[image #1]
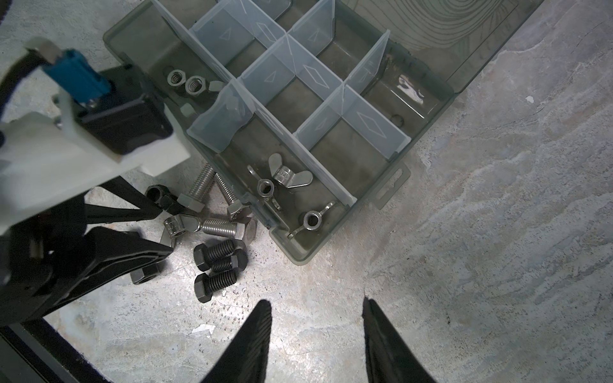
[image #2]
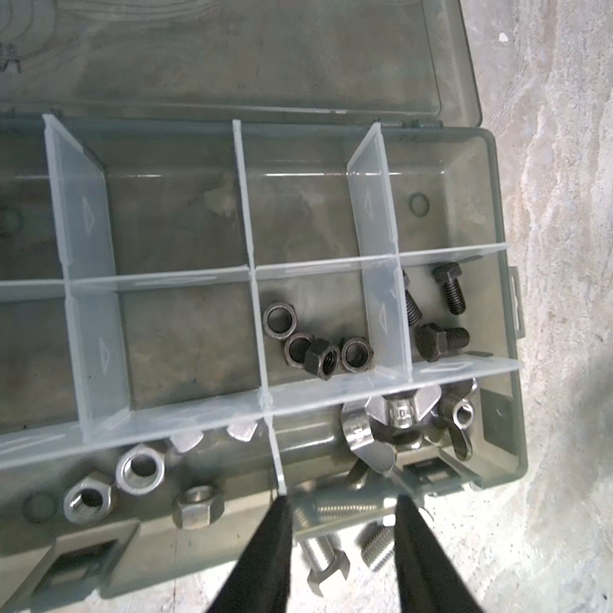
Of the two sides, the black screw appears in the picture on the right.
